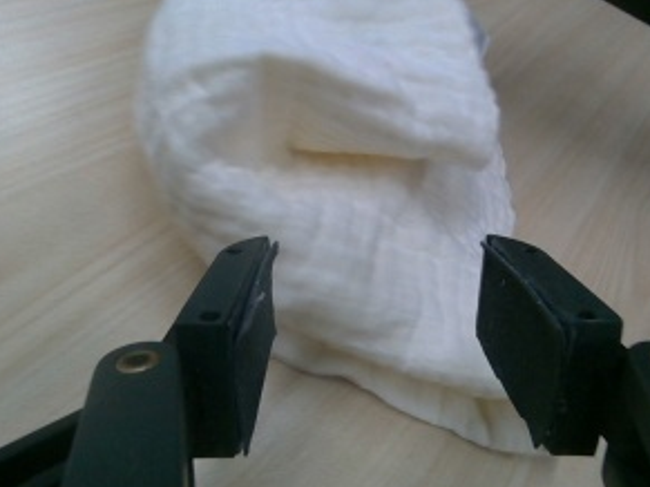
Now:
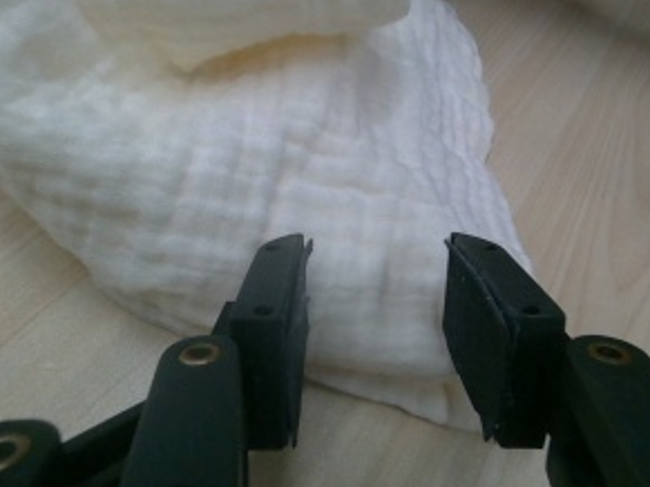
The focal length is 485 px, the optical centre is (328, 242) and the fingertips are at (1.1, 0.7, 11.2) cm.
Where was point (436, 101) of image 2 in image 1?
[479, 203]
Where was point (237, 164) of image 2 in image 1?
[352, 223]
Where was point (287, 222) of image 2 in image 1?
[384, 266]
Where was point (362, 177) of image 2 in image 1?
[432, 246]
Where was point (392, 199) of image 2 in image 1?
[454, 263]
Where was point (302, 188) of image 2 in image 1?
[393, 247]
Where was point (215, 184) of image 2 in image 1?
[339, 234]
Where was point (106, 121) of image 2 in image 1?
[267, 186]
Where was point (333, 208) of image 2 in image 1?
[415, 263]
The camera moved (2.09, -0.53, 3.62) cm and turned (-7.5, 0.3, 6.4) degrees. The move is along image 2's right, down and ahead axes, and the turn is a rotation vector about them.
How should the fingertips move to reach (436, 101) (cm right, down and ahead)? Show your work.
Match in image 1: (479, 203)
Lens distortion: small
Corrected for the turn = (479, 203) rotated by (7.5, -0.3, -6.4) degrees = (470, 121)
Parallax in x = 470 - 436 = 34 px
Pixels from centre = 470 - 328 = 142 px
Depth = (focal length × move right - pixels from centre × move ahead) / parallax = (485 × 2.09 - 142 × 3.62) / 34 = (1013.65 - 514.04) / 34 = 499.61 / 34 = 14.7 cm
Right of the camera = (x - centre x) × depth / focal length = (436 - 328) × 14.7 / 485 = 3.3 cm
Down from the camera = (y - centre y) × depth / focal length = (101 - 242) × 14.7 / 485 = -4.3 cm
From the fingertips = (right, down, depth) - fingertips = (3.3, -4.3, 14.7) - (1.1, 0.7, 11.2) = (2.2, -5.0, 3.5) cm
Would the fingertips close on that exact spot? no
